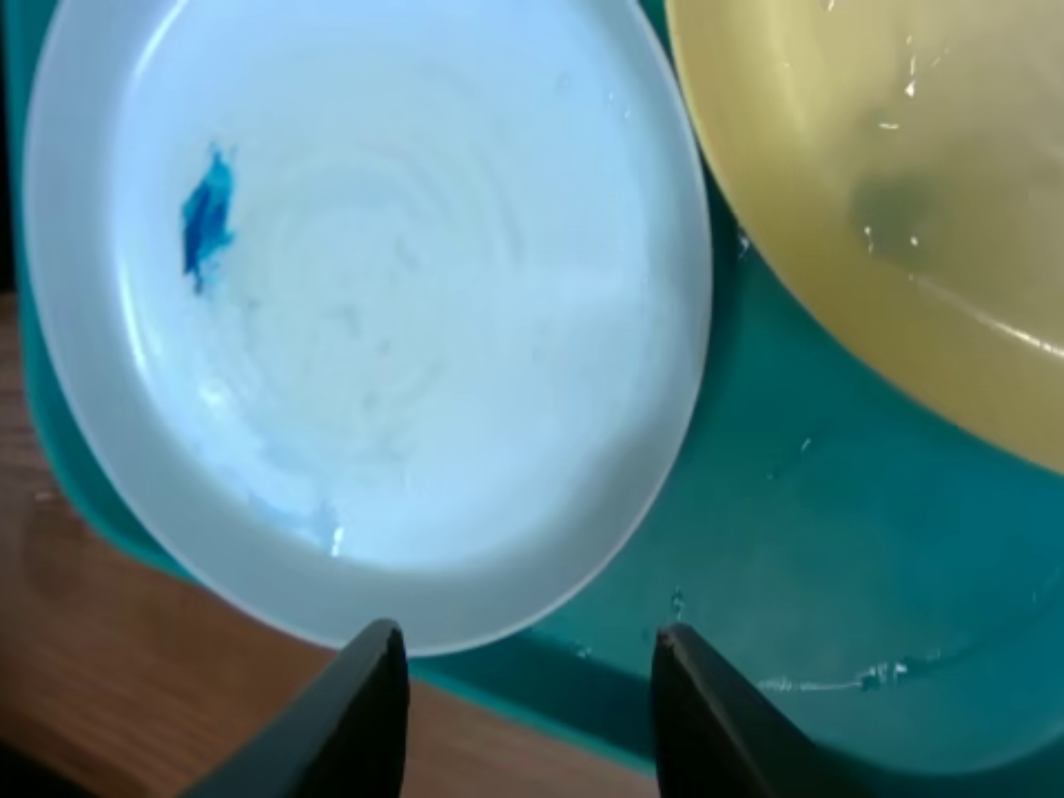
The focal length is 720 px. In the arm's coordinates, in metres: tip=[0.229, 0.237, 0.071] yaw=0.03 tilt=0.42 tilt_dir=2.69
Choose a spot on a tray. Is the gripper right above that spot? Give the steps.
Tray: at (887, 553)
Going straight down, the gripper lands at: (625, 510)
Error right in the image: about 0.050 m
Error up in the image: about -0.007 m
Image right, in the arm's axes = (cos(yaw), sin(yaw)) = (cos(0.03), sin(0.03)) = (1.000, 0.030)
Image up, in the arm's axes = (-sin(yaw), cos(yaw)) = (-0.030, 1.000)
Move = error right * image right + error up * image up = 0.050 * (1.000, 0.030) + (-0.007) * (-0.030, 1.000) = (0.050, -0.005) m
Goal = tip + move = (0.229, 0.237) + (0.050, -0.005) = (0.279, 0.232) m
Length of the move = sqrt(0.050^2 + (-0.005)^2) = 0.050 m
Lined up (within 0.02 m)? 0.050 >= 0.02, so no
